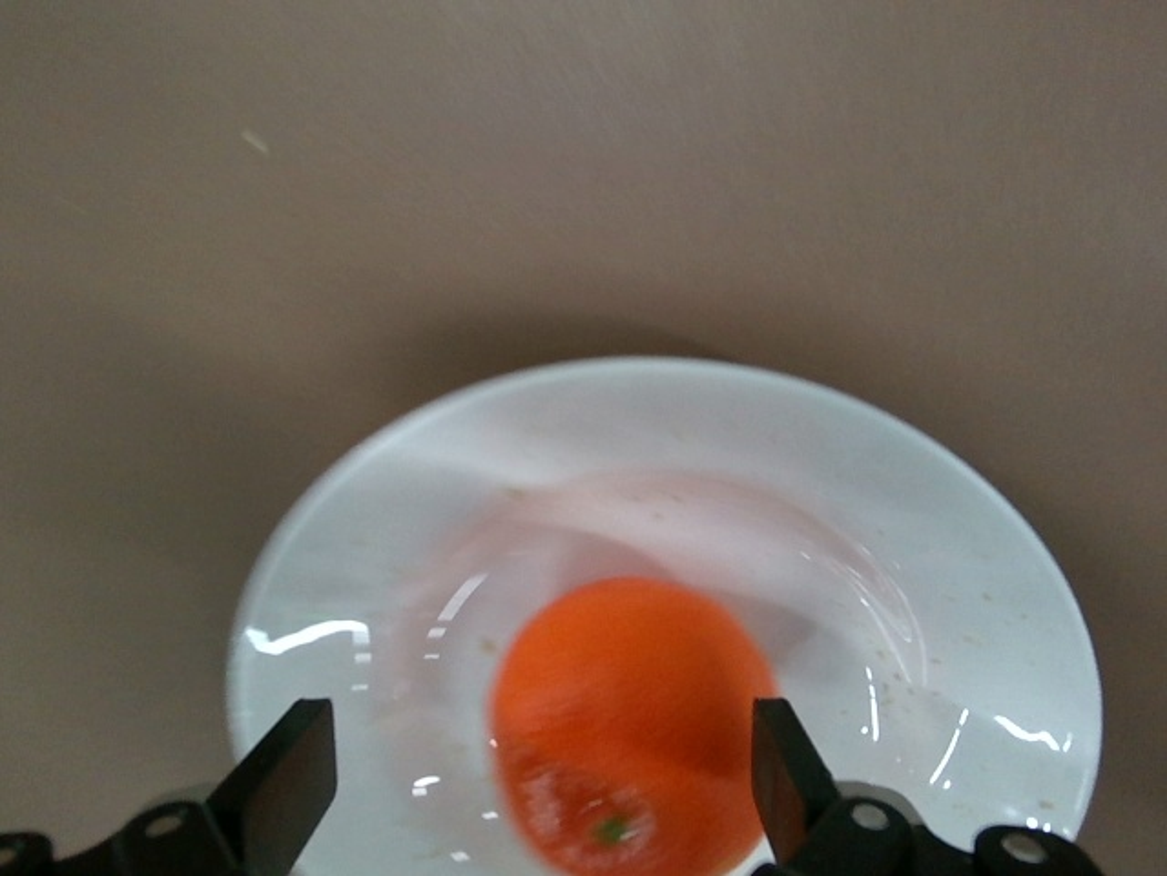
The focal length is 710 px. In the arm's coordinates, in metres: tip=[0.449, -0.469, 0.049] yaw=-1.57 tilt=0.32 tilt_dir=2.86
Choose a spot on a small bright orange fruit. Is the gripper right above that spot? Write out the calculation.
Small bright orange fruit: at (631, 749)
Where the gripper would land: (545, 713)
Error right in the image ≈ 0.020 m
Error up in the image ≈ -0.003 m
Image right, in the arm's axes = (cos(yaw), sin(yaw)) = (cos(-1.57), sin(-1.57)) = (0.001, -1.000)
Image up, in the arm's axes = (-sin(yaw), cos(yaw)) = (1.000, 0.001)
Move = error right × image right + error up × image up = 0.020 × (0.001, -1.000) + (-0.003) × (1.000, 0.001) = (-0.003, -0.020) m
Goal = tip + move = (0.449, -0.469) + (-0.003, -0.020) = (0.446, -0.489) m
Length of the move = √((-0.003)² + (-0.020)²) = 0.02022 m
Lined up (within 0.02 m)? 0.02022 ≥ 0.02, so no
